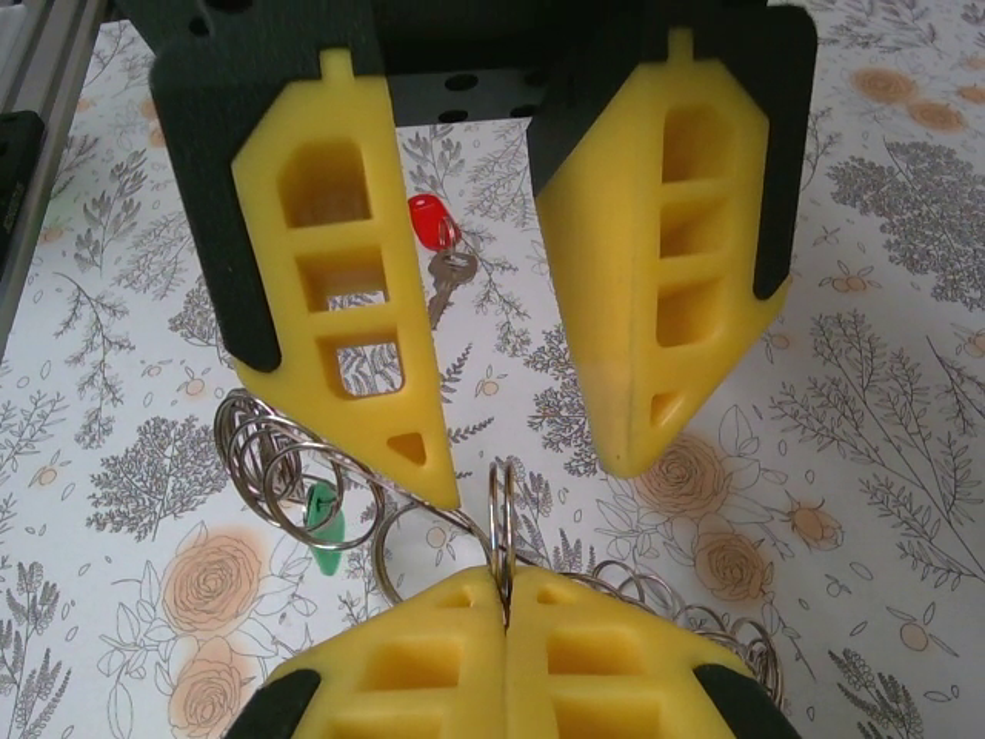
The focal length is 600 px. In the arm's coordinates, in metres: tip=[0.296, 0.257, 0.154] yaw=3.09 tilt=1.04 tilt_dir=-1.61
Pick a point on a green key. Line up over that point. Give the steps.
Green key: at (327, 562)
Spot straight below the gripper: (512, 700)
Gap right in the image ≈ -0.073 m
Gap up in the image ≈ 0.049 m
Image right, in the arm's axes = (cos(yaw), sin(yaw)) = (cos(3.09), sin(3.09)) = (-0.999, 0.052)
Image up, in the arm's axes = (-sin(yaw), cos(yaw)) = (-0.052, -0.999)
Move = gap right × image right + gap up × image up = -0.073 × (-0.999, 0.052) + 0.049 × (-0.052, -0.999) = (0.070, -0.053) m
Goal = tip + move = (0.296, 0.257) + (0.070, -0.053) = (0.366, 0.204) m
Distance to move = √(0.070² + (-0.053)²) = 0.088 m
Lined up before the move (within 0.02 m)? 0.088 ≥ 0.02, so no
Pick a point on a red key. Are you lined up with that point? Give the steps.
Red key: at (436, 227)
Spot straight below the gripper: (512, 700)
Gap right in the image ≈ -0.036 m
Gap up in the image ≈ 0.234 m
Image right, in the arm's axes = (cos(yaw), sin(yaw)) = (cos(3.09), sin(3.09)) = (-0.999, 0.052)
Image up, in the arm's axes = (-sin(yaw), cos(yaw)) = (-0.052, -0.999)
Move = gap right × image right + gap up × image up = -0.036 × (-0.999, 0.052) + 0.234 × (-0.052, -0.999) = (0.024, -0.236) m
Goal = tip + move = (0.296, 0.257) + (0.024, -0.236) = (0.320, 0.021) m
Distance to move = √(0.024² + (-0.236)²) = 0.237 m
Lined up (within 0.02 m)? 0.237 ≥ 0.02, so no
